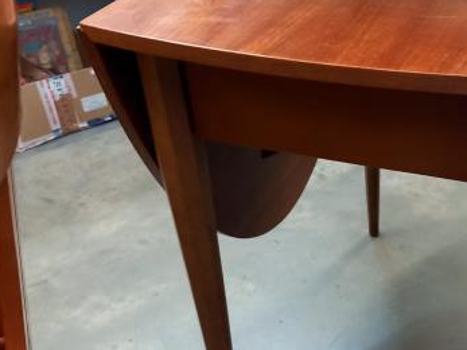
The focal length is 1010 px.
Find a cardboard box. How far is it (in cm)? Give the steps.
Position in the image: (61, 107)
Opposite edges: (22, 125), (101, 88)
Span in the image = √((101 - 22)² + (125 - 88)²) = 87 px
Actual span ≈ 21.3 cm
Distance from the camera = focal length × actual span / span in the image = 1010 × 21.3 / 87 = 247.3 cm
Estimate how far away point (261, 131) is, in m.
1.291
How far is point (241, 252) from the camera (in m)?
2.076
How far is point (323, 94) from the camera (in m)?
1.237
